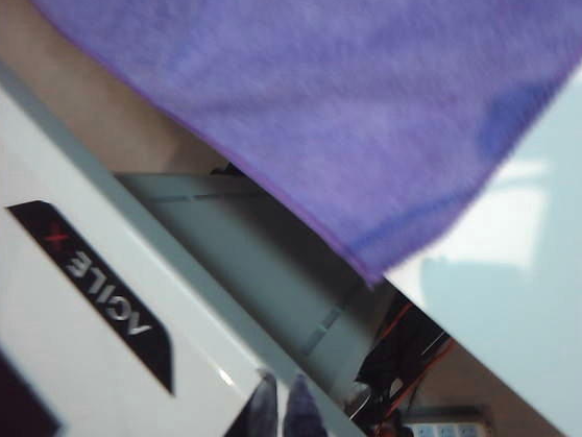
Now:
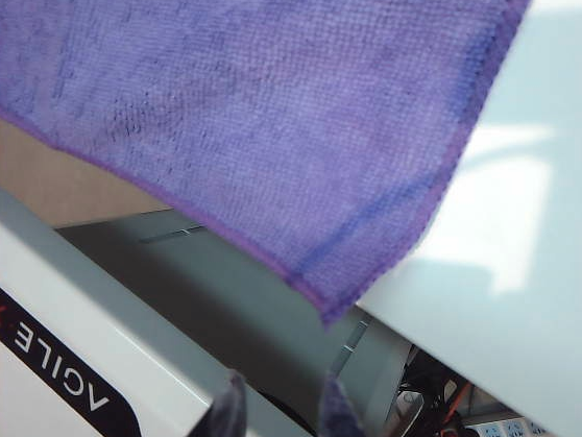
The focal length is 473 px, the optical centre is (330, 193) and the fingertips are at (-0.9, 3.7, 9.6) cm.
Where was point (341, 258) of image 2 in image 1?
[382, 239]
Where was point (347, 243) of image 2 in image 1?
[388, 229]
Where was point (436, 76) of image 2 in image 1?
[484, 122]
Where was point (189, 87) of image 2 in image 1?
[288, 88]
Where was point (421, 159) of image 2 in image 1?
[459, 178]
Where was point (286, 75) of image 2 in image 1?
[370, 97]
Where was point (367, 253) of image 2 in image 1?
[403, 239]
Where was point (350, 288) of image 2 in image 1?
[386, 262]
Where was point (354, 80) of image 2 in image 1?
[422, 112]
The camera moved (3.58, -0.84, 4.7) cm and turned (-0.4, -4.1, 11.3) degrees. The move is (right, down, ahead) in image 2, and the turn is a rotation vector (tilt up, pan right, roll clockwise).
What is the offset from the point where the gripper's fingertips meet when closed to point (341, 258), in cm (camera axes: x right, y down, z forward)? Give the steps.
Match in image 1: (382, 239)
Lens distortion: small
Without the rotation = (382, 239) rotated by (0.4, 4.1, -11.3) degrees = (424, 222)
Disparity in x = 424 - 341 = 83 px
Pixels from centre = 424 - 330 = 94 px
Depth = (focal length · move right - pixels from centre · move ahead) / disparity = (473 · 3.58 - 94 · 4.7) / 83 = (1693.34 - 441.8) / 83 = 1251.54 / 83 = 15.1 cm
Right of the camera = (x - centre x) · depth / focal length = (341 - 330) · 15.1 / 473 = 0.4 cm
Down from the camera = (y - centre y) · depth / focal length = (258 - 193) · 15.1 / 473 = 2.1 cm
From the fingertips = (right, down, depth) - fingertips = (0.4, 2.1, 15.1) - (-0.9, 3.7, 9.6) = (1.3, -1.6, 5.5) cm
Between the fingers? no
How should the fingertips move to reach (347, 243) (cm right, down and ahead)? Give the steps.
Match in image 1: (388, 229)
Lens distortion: small
Without the rotation = (388, 229) rotated by (0.4, 4.1, -11.3) degrees = (428, 211)
Disparity in x = 428 - 347 = 81 px
Pixels from centre = 428 - 330 = 98 px
Depth = (focal length · move right - pixels from centre · move ahead) / disparity = (473 · 3.58 - 98 · 4.7) / 81 = (1693.34 - 460.6) / 81 = 1232.74 / 81 = 15.2 cm
Right of the camera = (x - centre x) · depth / focal length = (347 - 330) · 15.2 / 473 = 0.5 cm
Down from the camera = (y - centre y) · depth / focal length = (243 - 193) · 15.2 / 473 = 1.6 cm
From the fingertips = (right, down, depth) - fingertips = (0.5, 1.6, 15.2) - (-0.9, 3.7, 9.6) = (1.4, -2.1, 5.6) cm
Between the fingers? no
